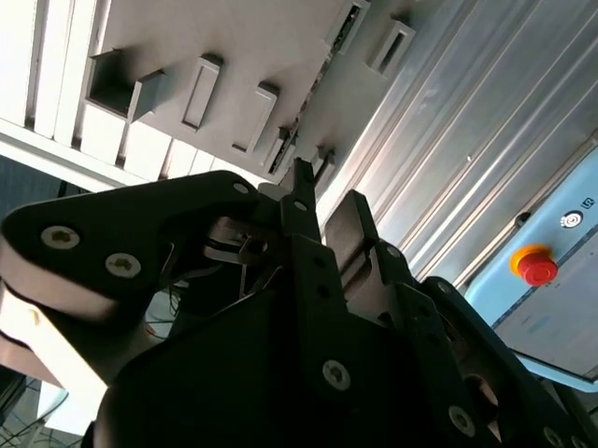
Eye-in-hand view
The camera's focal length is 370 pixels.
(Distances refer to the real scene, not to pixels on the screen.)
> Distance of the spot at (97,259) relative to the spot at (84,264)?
around 0.3 cm
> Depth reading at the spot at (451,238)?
around 36.7 cm
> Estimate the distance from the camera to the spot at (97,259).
around 7.1 cm
